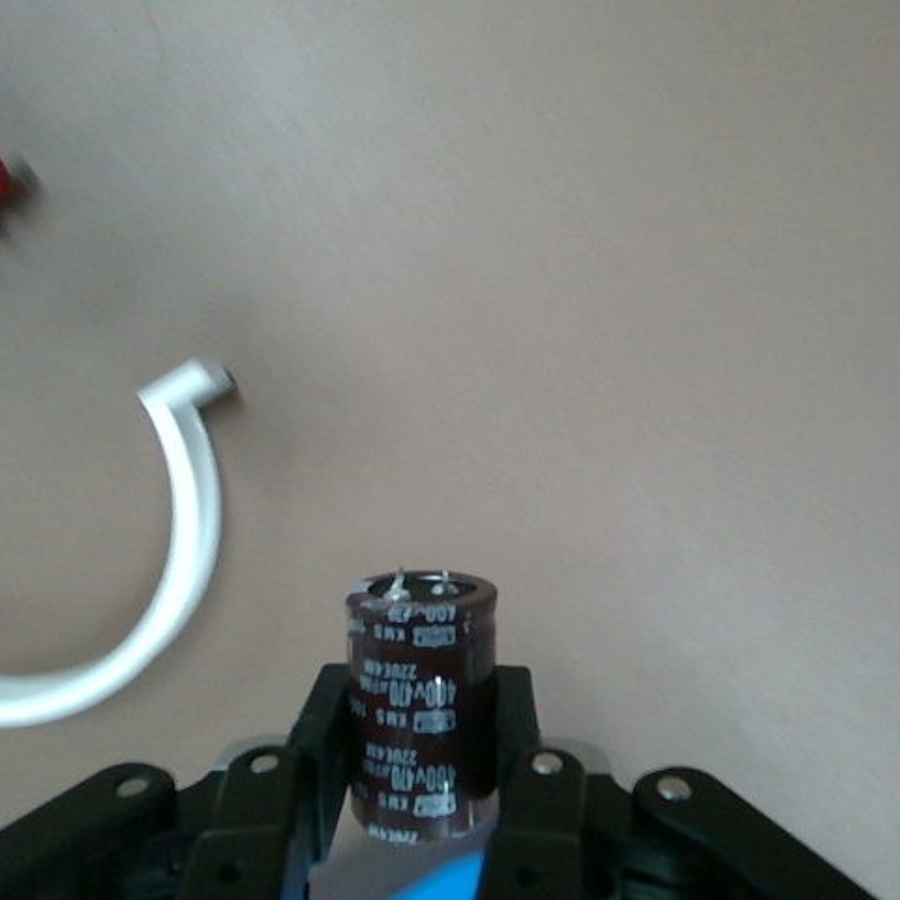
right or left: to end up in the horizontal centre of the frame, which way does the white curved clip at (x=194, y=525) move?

Right

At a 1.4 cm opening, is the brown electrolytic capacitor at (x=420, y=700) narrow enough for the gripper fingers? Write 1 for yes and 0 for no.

0

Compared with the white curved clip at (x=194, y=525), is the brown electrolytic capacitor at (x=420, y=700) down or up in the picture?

Down

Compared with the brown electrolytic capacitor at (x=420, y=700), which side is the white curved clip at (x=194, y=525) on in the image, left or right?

Left

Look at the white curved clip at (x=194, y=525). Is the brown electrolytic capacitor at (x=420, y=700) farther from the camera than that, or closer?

Closer

